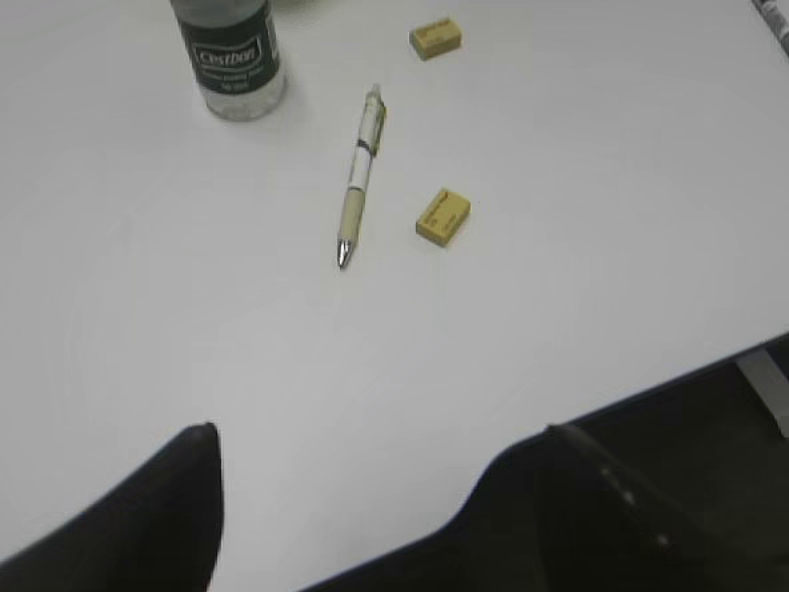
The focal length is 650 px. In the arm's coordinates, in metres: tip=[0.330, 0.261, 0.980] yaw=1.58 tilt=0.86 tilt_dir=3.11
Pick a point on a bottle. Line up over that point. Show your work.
Bottle: pixel (231, 36)
Where the gripper would land: (349, 584)
Gap right in the image ≈ -0.076 m
Gap up in the image ≈ 0.287 m
Image right, in the arm's axes = (cos(yaw), sin(yaw)) = (cos(1.58), sin(1.58)) = (-0.009, 1.000)
Image up, in the arm's axes = (-sin(yaw), cos(yaw)) = (-1.000, -0.009)
Move = gap right · image right + gap up · image up = -0.076 · (-0.009, 1.000) + 0.287 · (-1.000, -0.009) = (-0.286, -0.079) m
New position = tip + move = (0.330, 0.261) + (-0.286, -0.079) = (0.044, 0.182) m
Distance to move = √((-0.286)² + (-0.079)²) = 0.297 m
Lined up before moving (within 0.02 m)? 0.297 ≥ 0.02, so no
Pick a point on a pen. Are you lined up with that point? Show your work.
Pen: pixel (376, 110)
Where the gripper would land: (349, 584)
Gap right in the image ≈ 0.012 m
Gap up in the image ≈ 0.286 m
Image right, in the arm's axes = (cos(yaw), sin(yaw)) = (cos(1.58), sin(1.58)) = (-0.009, 1.000)
Image up, in the arm's axes = (-sin(yaw), cos(yaw)) = (-1.000, -0.009)
Move = gap right · image right + gap up · image up = 0.012 · (-0.009, 1.000) + 0.286 · (-1.000, -0.009) = (-0.286, 0.009) m
New position = tip + move = (0.330, 0.261) + (-0.286, 0.009) = (0.044, 0.270) m
Distance to move = √((-0.286)² + 0.009²) = 0.286 m
Lined up (within 0.02 m)? 0.286 ≥ 0.02, so no
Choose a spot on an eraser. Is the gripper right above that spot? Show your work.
Eraser: pixel (440, 220)
Where the gripper would land: (349, 584)
Gap right in the image ≈ 0.048 m
Gap up in the image ≈ 0.192 m
Image right, in the arm's axes = (cos(yaw), sin(yaw)) = (cos(1.58), sin(1.58)) = (-0.009, 1.000)
Image up, in the arm's axes = (-sin(yaw), cos(yaw)) = (-1.000, -0.009)
Move = gap right · image right + gap up · image up = 0.048 · (-0.009, 1.000) + 0.192 · (-1.000, -0.009) = (-0.192, 0.046) m
New position = tip + move = (0.330, 0.261) + (-0.192, 0.046) = (0.138, 0.307) m
Distance to move = √((-0.192)² + 0.046²) = 0.197 m
Lined up (within 0.02 m)? 0.197 ≥ 0.02, so no
